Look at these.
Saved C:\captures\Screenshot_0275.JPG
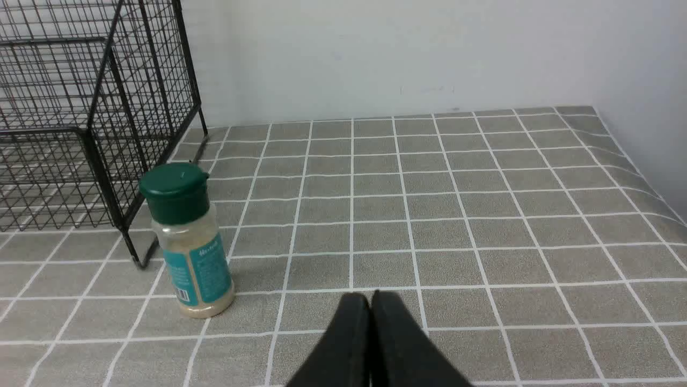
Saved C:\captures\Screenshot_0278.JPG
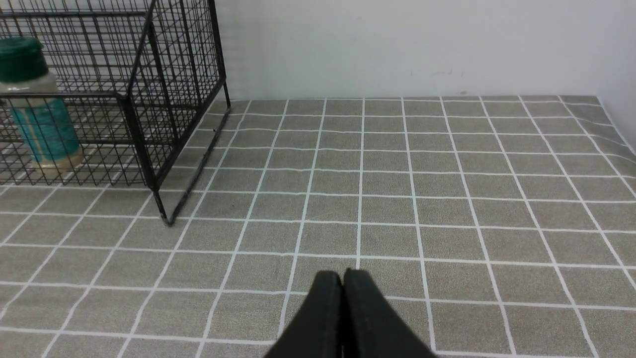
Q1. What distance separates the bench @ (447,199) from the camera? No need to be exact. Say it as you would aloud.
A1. forty-one centimetres

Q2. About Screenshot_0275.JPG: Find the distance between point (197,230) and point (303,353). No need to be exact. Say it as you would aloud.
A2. ten centimetres

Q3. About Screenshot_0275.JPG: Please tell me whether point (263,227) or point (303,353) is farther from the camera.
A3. point (263,227)

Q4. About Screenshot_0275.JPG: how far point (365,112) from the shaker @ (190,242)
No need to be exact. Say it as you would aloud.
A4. thirty-four centimetres

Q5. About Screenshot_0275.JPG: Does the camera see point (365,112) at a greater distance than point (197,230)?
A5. yes

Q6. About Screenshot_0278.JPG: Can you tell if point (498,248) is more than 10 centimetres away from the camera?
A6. yes

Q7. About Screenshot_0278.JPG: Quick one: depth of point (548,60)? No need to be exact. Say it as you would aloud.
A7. fifty-five centimetres

